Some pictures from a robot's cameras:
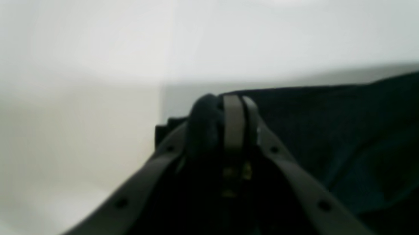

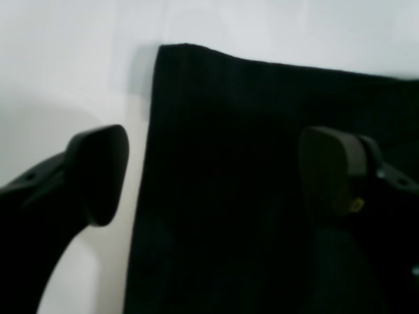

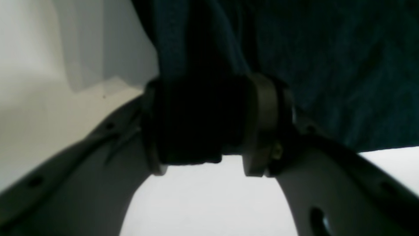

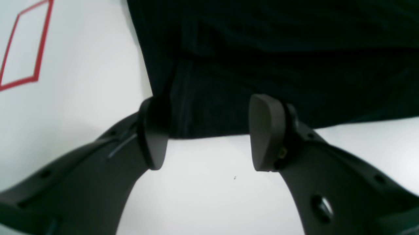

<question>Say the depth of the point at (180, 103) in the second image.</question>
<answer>That's 15.2 cm.</answer>
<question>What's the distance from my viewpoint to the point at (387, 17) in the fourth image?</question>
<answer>The camera is 20.3 cm from the point at (387, 17) in the fourth image.</answer>
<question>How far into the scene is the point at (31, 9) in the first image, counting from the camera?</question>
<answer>I'd estimate 17.0 cm.</answer>
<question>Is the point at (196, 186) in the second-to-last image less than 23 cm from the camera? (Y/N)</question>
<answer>Y</answer>
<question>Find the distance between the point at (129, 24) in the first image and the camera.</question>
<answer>I'd estimate 16.2 cm.</answer>
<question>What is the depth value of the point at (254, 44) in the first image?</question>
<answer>It's roughly 16.4 cm from the lens.</answer>
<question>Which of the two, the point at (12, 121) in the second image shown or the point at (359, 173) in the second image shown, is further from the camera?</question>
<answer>the point at (12, 121) in the second image shown</answer>
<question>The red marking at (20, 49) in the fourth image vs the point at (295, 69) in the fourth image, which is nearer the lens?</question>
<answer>That's the point at (295, 69) in the fourth image.</answer>
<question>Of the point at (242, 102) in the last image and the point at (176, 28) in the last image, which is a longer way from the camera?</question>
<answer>I think the point at (176, 28) in the last image.</answer>
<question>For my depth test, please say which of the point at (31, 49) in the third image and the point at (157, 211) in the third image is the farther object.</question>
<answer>The point at (157, 211) in the third image is more distant.</answer>
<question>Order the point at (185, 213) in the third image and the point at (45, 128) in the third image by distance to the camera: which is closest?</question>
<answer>the point at (45, 128) in the third image</answer>
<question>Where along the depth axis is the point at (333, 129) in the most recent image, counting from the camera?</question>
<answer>Its depth is about 17.6 cm.</answer>
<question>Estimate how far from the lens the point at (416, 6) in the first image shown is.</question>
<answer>Looks like 15.6 cm.</answer>
